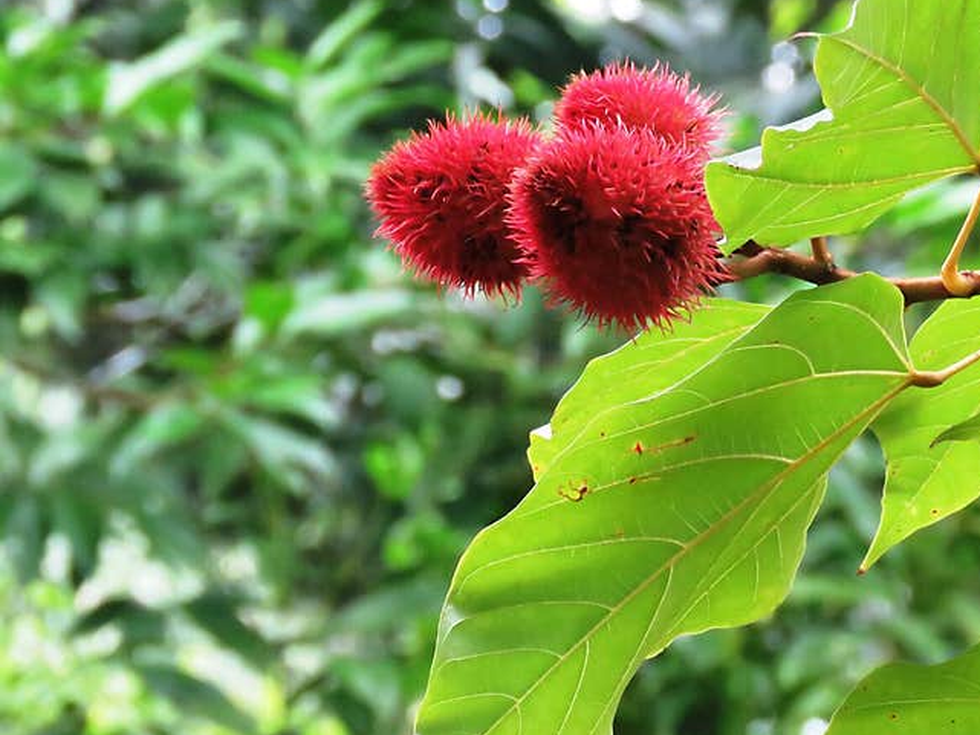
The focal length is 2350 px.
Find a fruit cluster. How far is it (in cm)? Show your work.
Position in the image: (564, 199)
Endpoints: (375, 208), (702, 193)
Size in pixels = √((702 - 375)² + (208 - 193)²) = 327 px
True size ≈ 6.3 cm
Depth = focal length · true size / size in pixels = 2350 · 6.3 / 327 = 45.3 cm
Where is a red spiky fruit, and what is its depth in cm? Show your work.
Position in the image: (616, 225)
Endpoints: (535, 153), (699, 295)
Size in pixels = √((699 - 535)² + (295 - 153)²) = 217 px
True size ≈ 4.1 cm
Depth = focal length · true size / size in pixels = 2350 · 4.1 / 217 = 44.4 cm
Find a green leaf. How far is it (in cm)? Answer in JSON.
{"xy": [644, 541], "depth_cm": 46.4}
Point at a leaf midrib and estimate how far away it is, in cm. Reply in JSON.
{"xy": [645, 582], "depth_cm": 46.6}
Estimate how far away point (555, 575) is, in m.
0.47
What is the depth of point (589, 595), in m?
0.47
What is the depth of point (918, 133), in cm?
46.0
